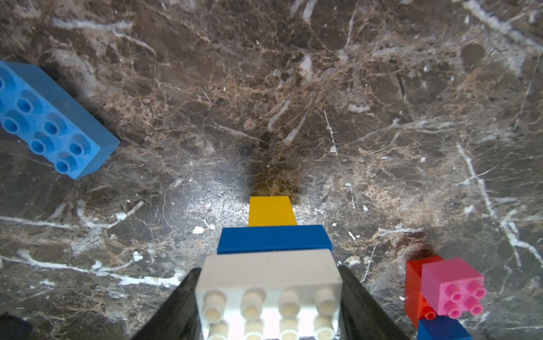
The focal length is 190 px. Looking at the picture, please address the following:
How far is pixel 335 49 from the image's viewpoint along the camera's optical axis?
0.126m

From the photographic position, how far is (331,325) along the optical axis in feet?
0.280

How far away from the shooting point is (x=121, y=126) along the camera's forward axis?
0.138 m

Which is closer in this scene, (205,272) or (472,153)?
(205,272)

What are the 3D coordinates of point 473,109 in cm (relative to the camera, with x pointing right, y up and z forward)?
(15.2, 4.1, 14.1)

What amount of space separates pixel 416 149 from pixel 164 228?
8.52 inches

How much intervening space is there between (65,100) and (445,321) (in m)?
0.347

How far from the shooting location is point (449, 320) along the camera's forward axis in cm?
17.5

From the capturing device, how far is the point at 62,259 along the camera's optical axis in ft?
0.562

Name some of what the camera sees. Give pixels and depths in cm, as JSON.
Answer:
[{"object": "white brick", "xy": [268, 273], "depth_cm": 8.5}]

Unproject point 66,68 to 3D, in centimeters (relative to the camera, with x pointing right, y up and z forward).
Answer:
(-13.5, 6.2, 12.6)

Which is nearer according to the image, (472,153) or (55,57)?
(55,57)

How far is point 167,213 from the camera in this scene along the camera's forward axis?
16.0 cm

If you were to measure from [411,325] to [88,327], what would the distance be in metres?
0.351

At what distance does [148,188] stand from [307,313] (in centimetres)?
14.1

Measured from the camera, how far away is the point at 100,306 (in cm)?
19.0

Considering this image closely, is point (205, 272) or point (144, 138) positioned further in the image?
point (144, 138)

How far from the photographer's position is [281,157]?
14.8cm
